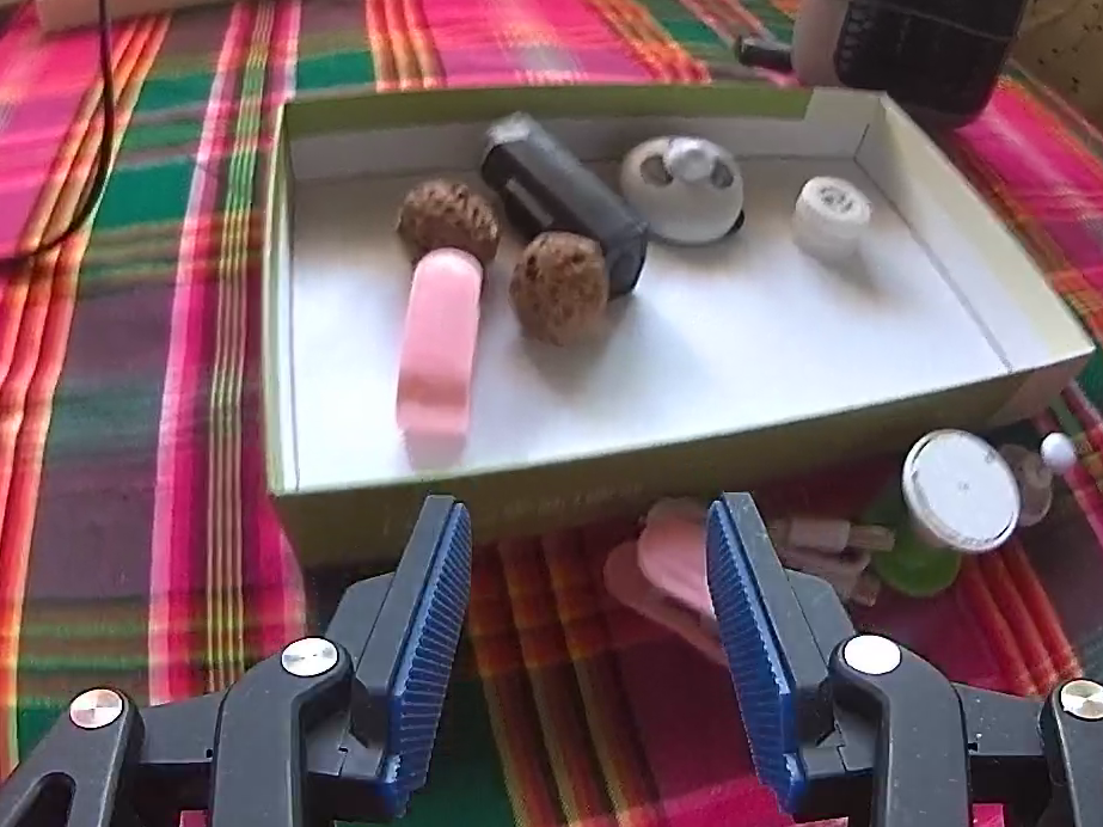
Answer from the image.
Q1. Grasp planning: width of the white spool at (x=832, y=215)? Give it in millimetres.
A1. Close to 27 mm.

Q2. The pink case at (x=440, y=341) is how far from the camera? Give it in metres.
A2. 0.174 m from the camera.

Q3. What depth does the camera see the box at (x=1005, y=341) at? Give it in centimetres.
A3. I'd estimate 23.7 cm.

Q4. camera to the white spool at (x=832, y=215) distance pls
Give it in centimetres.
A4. Its depth is about 24.5 cm.

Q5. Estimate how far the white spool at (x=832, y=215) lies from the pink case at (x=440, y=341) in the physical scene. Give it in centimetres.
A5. Approximately 14.6 cm.

